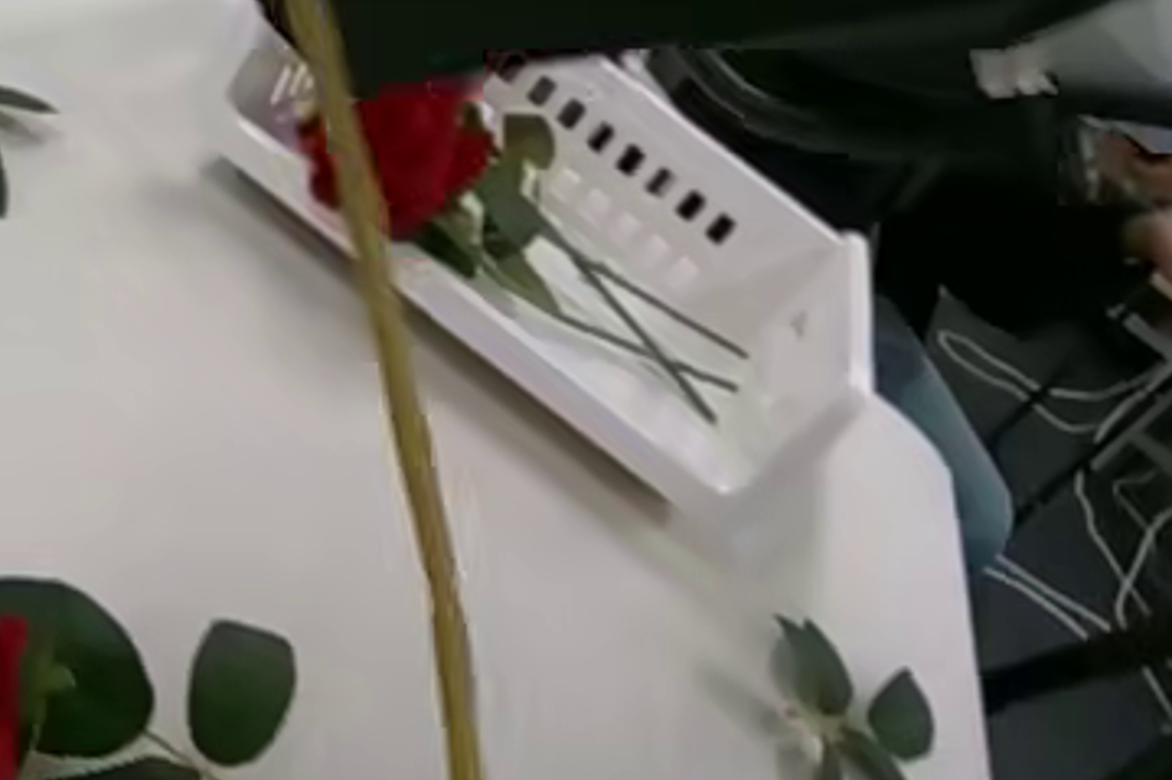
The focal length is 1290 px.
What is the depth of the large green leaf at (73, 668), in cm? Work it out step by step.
Physical size ≈ 5.5 cm
Edge pixels: (36, 578), (109, 752)
Size in the image = sqrt((109 - 36)^2 + (752 - 578)^2) = 189 px
Depth = focal length * physical size / size in the image = 1290 * 5.5 / 189 = 37.5 cm
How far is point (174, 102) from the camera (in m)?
0.72
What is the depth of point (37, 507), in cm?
43.5
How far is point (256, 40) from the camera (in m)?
0.66
